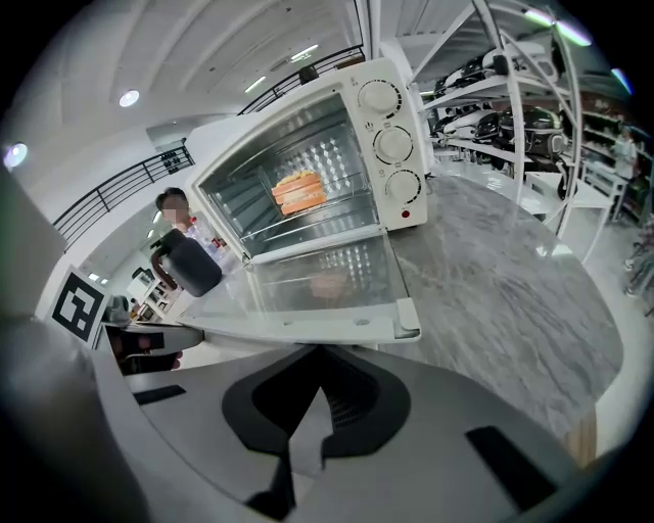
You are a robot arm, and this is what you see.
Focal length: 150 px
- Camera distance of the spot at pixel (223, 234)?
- Its depth is about 315 mm.
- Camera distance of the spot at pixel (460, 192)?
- Its depth is about 291 mm.
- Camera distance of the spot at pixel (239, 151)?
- Its depth is about 205 mm.
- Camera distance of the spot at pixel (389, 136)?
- Its depth is about 152 mm.
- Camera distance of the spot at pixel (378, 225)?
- Its depth is about 254 mm.
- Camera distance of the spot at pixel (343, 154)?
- Its depth is about 370 mm.
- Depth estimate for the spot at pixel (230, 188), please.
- That's 323 mm.
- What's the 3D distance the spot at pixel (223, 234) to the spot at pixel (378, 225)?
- They're about 335 mm apart.
